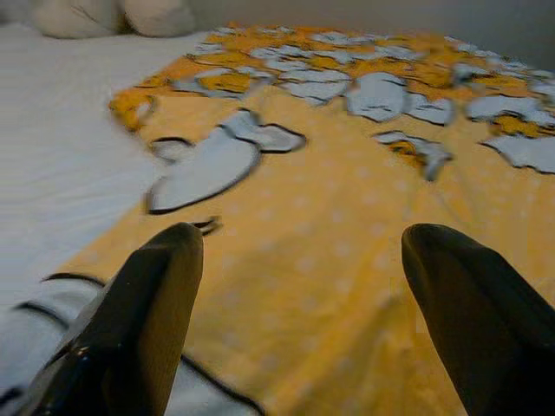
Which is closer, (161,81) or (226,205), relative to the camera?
(226,205)

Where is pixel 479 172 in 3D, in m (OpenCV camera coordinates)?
(0.215, -0.035, 0.374)

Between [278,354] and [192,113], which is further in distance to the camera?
[192,113]

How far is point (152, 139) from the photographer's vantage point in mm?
428

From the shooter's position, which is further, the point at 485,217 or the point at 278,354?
the point at 485,217

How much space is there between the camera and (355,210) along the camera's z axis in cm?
25.2

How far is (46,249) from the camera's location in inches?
11.18

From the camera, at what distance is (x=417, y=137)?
432mm

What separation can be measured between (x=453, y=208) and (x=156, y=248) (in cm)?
30.3

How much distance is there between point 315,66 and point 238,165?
0.56m

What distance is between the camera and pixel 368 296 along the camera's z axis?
0.22 meters

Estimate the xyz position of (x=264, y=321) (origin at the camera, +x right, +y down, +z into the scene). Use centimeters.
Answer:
(-0.8, 7.4, 22.3)

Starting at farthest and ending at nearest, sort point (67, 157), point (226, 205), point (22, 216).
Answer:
point (67, 157) > point (22, 216) > point (226, 205)

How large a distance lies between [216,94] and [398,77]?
0.35 meters

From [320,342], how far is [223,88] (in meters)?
0.51

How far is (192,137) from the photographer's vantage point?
0.40 meters

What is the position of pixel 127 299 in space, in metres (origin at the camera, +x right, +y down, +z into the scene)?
(-0.027, 0.017, 0.064)

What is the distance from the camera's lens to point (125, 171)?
1.263 feet

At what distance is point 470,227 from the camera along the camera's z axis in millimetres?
299

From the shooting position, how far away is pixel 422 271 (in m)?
0.09

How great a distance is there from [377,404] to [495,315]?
173mm

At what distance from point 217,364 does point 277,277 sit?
0.06 m

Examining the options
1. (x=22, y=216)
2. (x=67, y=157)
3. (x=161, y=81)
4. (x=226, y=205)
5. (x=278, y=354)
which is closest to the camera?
(x=278, y=354)
